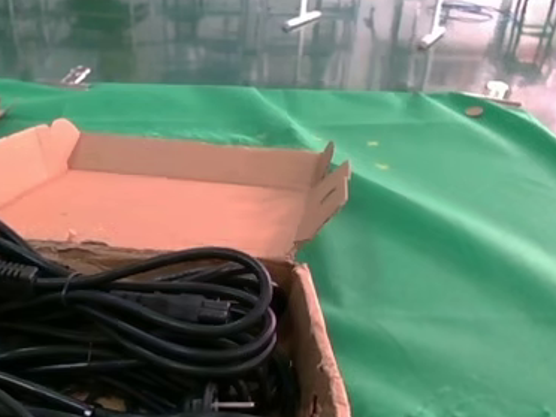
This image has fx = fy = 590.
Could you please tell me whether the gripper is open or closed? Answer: No gripper can be clearly seen in this photo, so I can't tell whether it is open or closed.
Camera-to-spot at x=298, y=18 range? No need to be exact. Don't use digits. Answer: four hundred one centimetres
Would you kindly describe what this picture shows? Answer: An open cardboard box full of coiled black cables sits on a green-covered surface, with a shiny green floor and some white stand or furniture legs in the background.
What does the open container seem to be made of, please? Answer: Brown cardboard
